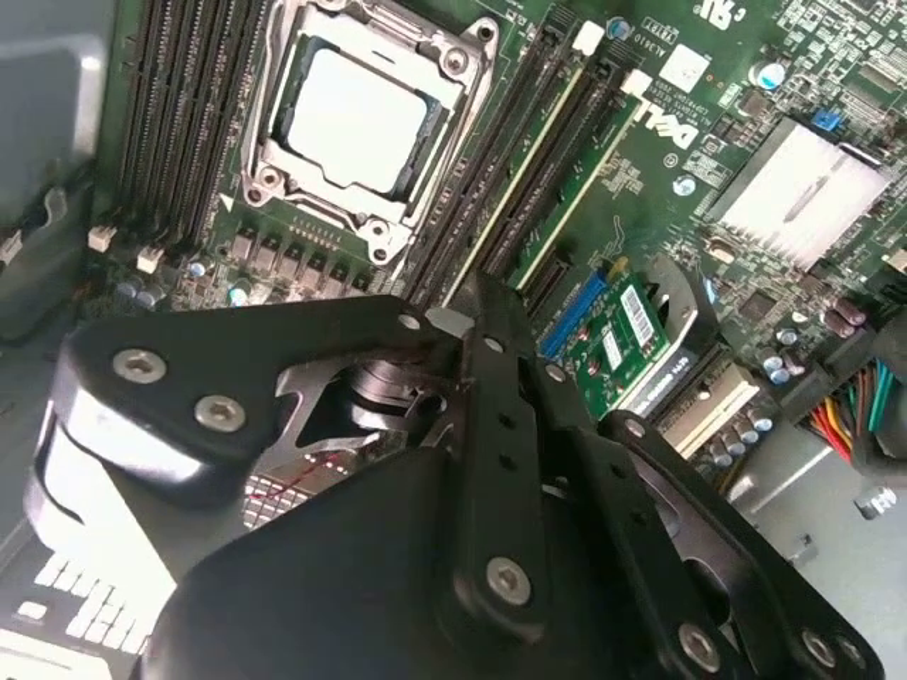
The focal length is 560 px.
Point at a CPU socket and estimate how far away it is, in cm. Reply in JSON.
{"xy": [370, 95], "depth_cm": 19.9}
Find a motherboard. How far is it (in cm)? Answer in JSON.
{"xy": [678, 173], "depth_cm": 21.3}
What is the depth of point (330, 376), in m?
0.10
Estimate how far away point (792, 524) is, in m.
0.25
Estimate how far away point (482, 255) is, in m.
0.23
